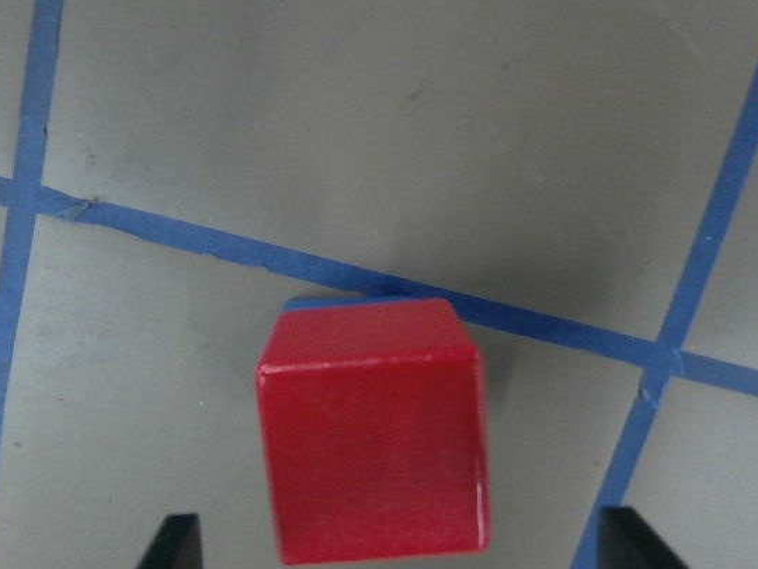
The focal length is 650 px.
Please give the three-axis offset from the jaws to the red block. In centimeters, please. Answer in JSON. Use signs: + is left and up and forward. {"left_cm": 0.7, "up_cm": 3.8, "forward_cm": -1.4}
